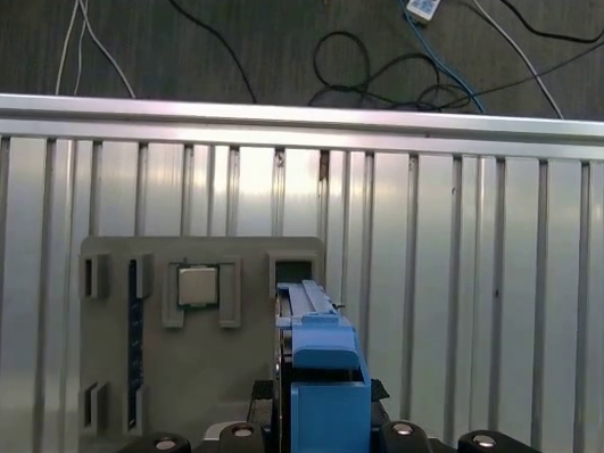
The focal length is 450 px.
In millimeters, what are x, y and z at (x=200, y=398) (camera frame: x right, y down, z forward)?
(-86, 146, 379)

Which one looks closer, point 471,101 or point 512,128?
point 512,128

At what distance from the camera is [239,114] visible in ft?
1.298

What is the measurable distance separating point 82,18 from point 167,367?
1192 millimetres

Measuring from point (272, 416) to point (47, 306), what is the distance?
1.099 feet

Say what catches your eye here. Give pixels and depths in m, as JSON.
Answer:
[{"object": "slatted silver metal table", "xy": [514, 290], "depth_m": 0.412}, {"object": "flat grey plastic holder plate", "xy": [151, 381], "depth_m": 0.376}, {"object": "disk", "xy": [327, 404], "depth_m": 0.117}, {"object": "small square silver processor chip", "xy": [198, 288], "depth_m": 0.372}]

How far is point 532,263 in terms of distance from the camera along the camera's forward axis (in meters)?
0.414

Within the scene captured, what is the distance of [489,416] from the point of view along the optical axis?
16.07 inches

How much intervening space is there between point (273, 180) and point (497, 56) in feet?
3.803

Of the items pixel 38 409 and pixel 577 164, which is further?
pixel 577 164

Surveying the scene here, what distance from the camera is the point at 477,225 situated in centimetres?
41.4

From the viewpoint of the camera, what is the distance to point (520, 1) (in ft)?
4.305

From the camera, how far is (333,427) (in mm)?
116

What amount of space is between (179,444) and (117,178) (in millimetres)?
329

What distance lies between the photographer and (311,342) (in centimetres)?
12.4

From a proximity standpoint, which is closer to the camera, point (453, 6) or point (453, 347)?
point (453, 347)

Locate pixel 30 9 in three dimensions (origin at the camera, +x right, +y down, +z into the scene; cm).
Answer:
(-75.0, -59.9, 120.6)

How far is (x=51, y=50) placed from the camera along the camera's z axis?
120.8 centimetres
